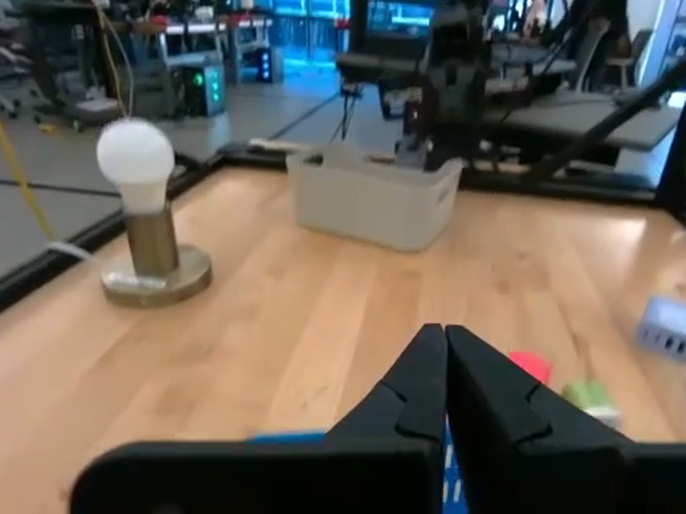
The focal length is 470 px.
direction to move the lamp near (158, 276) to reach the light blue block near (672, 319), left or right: right
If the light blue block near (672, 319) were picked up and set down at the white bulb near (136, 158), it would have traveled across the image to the left.
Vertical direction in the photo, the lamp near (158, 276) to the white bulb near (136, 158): up.
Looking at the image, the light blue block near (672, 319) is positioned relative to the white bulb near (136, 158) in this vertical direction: down.
